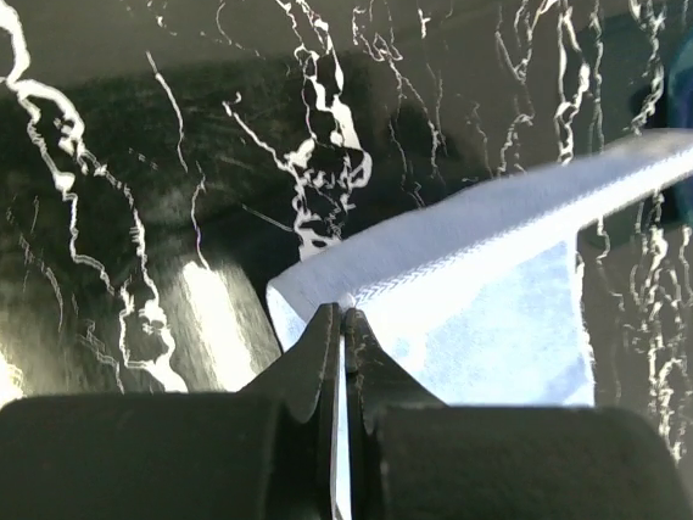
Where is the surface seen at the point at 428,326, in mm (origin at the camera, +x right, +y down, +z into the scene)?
(55, 45, 317)

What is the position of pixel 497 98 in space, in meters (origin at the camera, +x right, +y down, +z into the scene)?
(0.103, -0.110, 0.320)

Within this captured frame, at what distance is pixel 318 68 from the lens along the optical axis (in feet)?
0.831

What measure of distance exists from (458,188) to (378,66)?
9.5 centimetres

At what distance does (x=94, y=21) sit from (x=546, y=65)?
11.44 inches

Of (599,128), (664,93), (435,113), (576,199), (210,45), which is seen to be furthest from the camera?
(664,93)

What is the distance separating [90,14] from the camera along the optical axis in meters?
0.199

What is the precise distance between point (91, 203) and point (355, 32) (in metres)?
0.163

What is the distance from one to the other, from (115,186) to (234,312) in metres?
0.083

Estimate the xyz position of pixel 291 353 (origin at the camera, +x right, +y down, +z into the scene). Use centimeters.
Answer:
(-1.2, 2.0, 10.1)

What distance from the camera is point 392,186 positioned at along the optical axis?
0.944 feet

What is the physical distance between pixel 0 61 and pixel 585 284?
41.2 centimetres

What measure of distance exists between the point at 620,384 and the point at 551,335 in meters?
0.132

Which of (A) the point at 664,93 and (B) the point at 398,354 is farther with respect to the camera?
(A) the point at 664,93

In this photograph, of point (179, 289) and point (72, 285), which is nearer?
point (72, 285)

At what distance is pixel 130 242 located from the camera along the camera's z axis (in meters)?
0.219

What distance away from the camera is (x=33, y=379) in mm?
207

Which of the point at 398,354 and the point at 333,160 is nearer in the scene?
the point at 333,160

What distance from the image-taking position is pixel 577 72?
35.8cm

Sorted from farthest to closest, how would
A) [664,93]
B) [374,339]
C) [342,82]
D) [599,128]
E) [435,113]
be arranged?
1. [664,93]
2. [599,128]
3. [435,113]
4. [342,82]
5. [374,339]

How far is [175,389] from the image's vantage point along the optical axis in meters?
0.239

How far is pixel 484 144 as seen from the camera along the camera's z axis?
0.320 metres

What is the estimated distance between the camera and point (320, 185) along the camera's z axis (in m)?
0.263
